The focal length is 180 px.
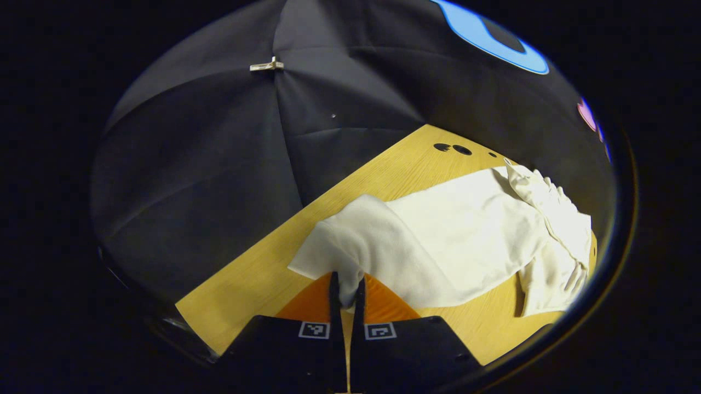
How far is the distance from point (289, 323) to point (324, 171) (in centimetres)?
59.9

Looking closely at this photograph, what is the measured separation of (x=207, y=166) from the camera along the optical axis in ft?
1.251

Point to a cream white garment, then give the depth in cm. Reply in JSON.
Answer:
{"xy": [471, 224], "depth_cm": 19.1}

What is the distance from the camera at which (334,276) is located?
127 millimetres

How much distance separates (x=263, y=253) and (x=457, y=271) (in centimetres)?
21.3

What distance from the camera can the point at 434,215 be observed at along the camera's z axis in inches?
8.16

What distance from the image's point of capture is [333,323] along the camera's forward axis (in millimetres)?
70

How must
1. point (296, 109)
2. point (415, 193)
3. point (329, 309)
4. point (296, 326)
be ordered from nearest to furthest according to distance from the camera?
point (296, 326)
point (329, 309)
point (415, 193)
point (296, 109)

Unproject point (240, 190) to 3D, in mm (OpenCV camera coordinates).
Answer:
(-355, -39, 493)

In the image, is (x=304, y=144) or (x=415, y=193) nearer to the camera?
(x=415, y=193)

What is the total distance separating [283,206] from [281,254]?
1.617 feet

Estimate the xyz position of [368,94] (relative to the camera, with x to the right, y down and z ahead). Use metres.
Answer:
(0.063, -0.391, 0.468)

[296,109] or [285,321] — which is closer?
[285,321]

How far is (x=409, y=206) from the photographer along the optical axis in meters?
0.221

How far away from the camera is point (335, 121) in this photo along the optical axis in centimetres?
53.7

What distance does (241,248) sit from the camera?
1.889 feet

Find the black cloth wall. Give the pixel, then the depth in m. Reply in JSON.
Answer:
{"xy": [218, 164], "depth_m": 0.406}

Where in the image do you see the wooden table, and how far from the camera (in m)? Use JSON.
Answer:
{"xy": [263, 273], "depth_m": 0.152}

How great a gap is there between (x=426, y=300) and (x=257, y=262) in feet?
0.576

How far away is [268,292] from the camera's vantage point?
0.445 feet
